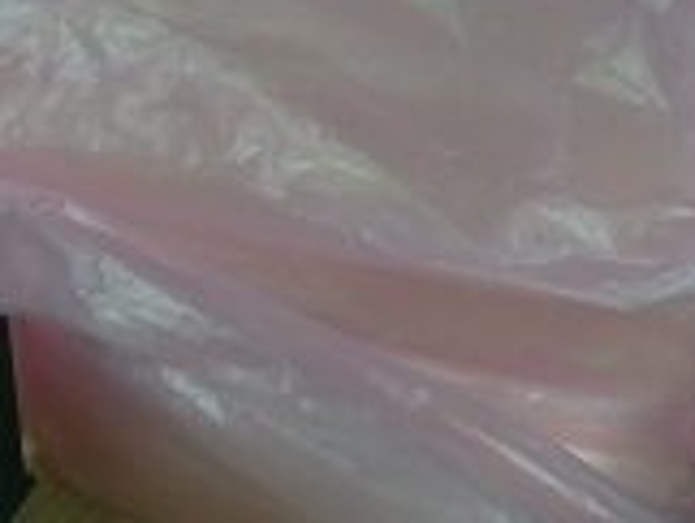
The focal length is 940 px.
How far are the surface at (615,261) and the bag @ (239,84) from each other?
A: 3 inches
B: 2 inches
B
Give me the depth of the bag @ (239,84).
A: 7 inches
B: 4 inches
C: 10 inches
B
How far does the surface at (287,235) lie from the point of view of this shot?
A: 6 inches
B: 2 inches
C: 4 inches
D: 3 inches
C
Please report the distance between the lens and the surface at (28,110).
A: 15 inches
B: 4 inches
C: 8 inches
B
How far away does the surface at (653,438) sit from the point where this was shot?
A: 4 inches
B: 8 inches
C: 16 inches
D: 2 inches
A
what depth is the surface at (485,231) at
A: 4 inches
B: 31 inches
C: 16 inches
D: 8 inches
A
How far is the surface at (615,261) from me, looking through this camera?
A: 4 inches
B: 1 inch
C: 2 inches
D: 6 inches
A
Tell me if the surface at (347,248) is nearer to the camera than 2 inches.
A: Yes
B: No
B
